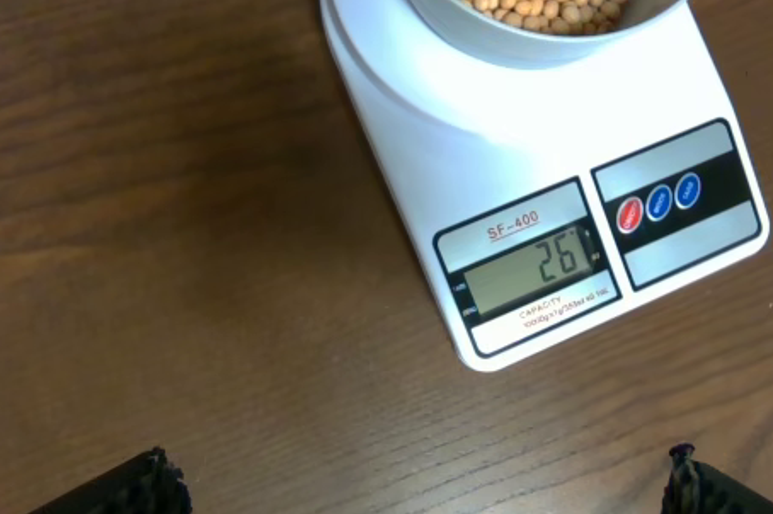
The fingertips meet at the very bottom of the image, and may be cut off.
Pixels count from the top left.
**Before grasping the scale seen at (569, 169), what lateral and vertical alignment move is needed?
A. left 5.9 centimetres, up 1.9 centimetres B. right 5.9 centimetres, up 1.9 centimetres**
B

**Compute the distance along the gripper's forward axis from the finger tips to the scale seen at (569, 169).
A. 15.9 centimetres B. 33.9 centimetres**
A

**How far does the TCP still need to travel forward to reach the level of the white bowl seen at (516, 48)?
A. 45.5 centimetres B. 23.8 centimetres C. 87.0 centimetres D. 12.4 centimetres**
D

**sideways offset the white bowl seen at (516, 48) vs gripper
A. left 2.9 centimetres B. right 2.9 centimetres**
B

**From the wrist camera's point of view, how high or low is the white bowl seen at (516, 48) relative to the gripper's aim?
A. down 6.6 centimetres B. up 6.6 centimetres**
B

